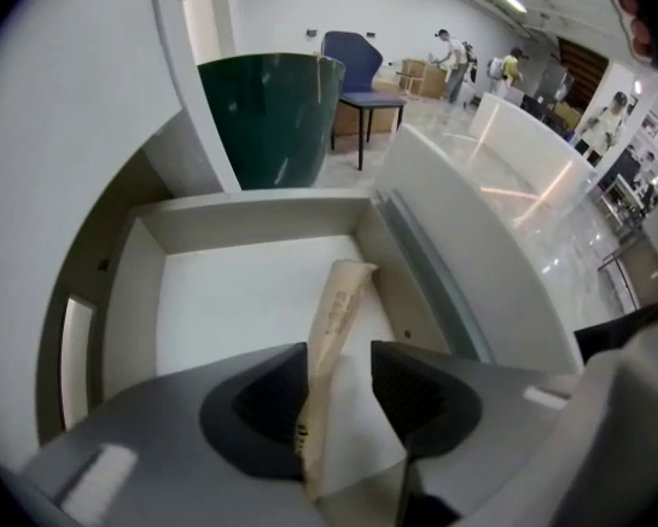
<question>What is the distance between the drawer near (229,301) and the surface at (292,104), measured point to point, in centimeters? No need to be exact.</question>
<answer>Roughly 36 centimeters.</answer>
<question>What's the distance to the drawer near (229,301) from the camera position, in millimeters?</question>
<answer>Close to 143 millimeters.</answer>
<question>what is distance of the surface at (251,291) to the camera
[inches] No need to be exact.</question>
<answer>The camera is 6 inches from the surface at (251,291).</answer>
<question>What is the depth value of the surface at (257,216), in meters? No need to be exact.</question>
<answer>Around 0.15 meters.</answer>
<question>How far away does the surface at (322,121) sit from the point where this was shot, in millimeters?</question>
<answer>Estimated at 388 millimeters.</answer>
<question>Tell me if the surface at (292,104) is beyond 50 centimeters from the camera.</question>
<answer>No</answer>
